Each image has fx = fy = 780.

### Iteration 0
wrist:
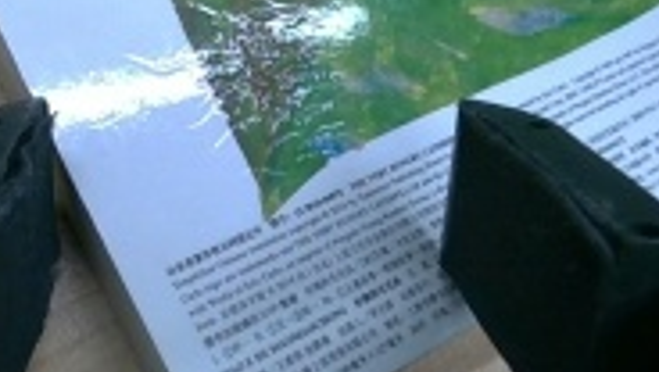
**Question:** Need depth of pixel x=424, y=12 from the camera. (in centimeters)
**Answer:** 12.4

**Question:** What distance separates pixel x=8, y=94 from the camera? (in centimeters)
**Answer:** 9.9


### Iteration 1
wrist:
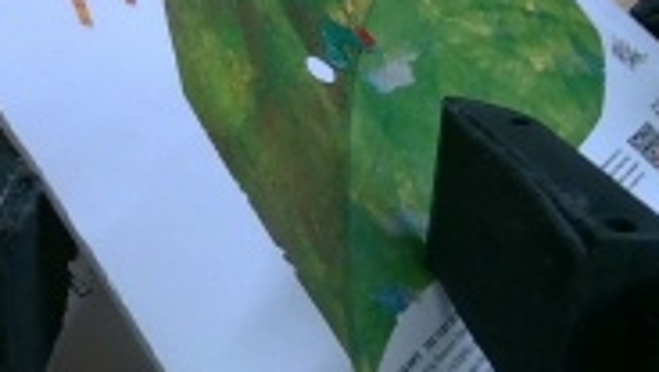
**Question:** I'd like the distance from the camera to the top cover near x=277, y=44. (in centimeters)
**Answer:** 11.3

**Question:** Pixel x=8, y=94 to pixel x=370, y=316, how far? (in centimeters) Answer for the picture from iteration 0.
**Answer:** 5.5

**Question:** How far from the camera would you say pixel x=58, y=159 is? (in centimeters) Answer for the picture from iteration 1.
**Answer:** 7.7

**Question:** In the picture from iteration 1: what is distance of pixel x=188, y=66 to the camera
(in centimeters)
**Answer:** 9.6

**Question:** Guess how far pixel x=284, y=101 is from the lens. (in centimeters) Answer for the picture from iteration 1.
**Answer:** 10.5

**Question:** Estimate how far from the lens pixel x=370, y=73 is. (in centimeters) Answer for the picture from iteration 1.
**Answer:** 13.1

